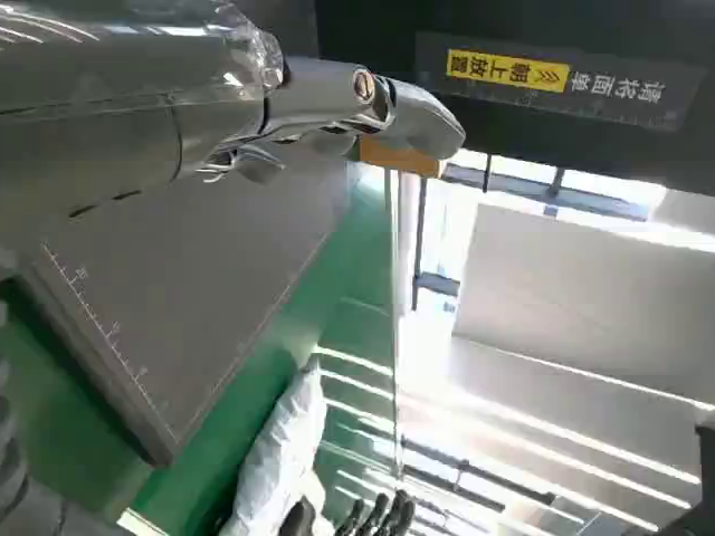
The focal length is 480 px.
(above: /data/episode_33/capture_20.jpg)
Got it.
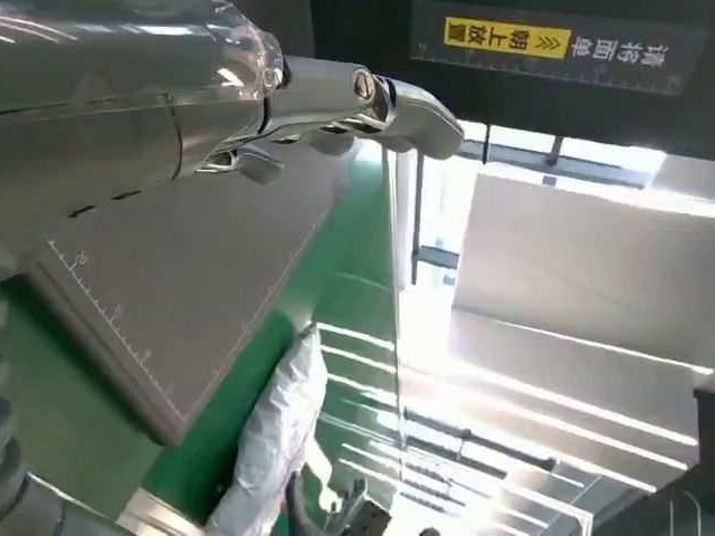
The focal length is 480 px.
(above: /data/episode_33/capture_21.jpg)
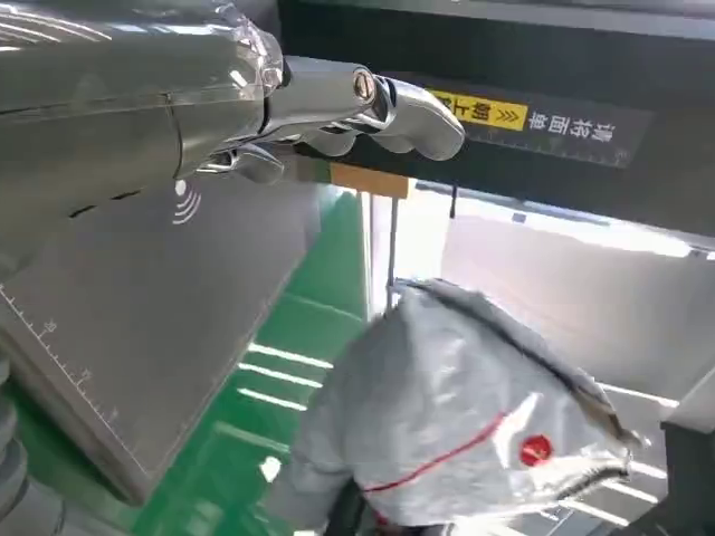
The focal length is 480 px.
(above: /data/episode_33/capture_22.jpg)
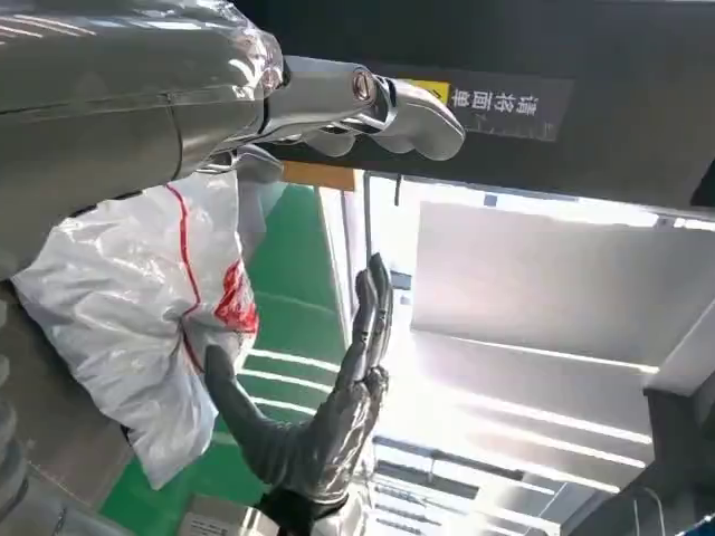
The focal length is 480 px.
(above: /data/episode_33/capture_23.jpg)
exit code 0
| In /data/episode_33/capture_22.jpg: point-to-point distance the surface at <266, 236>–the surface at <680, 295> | 266 cm |
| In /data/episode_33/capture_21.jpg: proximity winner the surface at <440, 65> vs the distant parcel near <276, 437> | the surface at <440, 65> |
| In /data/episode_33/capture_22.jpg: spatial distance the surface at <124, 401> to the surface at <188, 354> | 7 cm |
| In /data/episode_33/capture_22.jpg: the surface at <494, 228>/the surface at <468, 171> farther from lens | the surface at <494, 228> |
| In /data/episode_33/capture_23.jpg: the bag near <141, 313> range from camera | 29 cm |
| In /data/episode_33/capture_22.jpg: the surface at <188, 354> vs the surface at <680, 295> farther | the surface at <680, 295> |
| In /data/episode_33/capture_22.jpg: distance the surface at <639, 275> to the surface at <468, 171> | 252 cm |
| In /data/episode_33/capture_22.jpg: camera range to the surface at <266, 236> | 49 cm |
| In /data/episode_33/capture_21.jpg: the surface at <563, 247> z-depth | 275 cm |
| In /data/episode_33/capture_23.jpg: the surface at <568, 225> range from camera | 256 cm |
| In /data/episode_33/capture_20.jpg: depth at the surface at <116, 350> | 29 cm |
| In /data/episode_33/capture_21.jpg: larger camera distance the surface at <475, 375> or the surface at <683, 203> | the surface at <475, 375> |
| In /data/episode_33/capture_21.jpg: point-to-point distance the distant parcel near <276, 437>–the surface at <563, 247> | 256 cm |
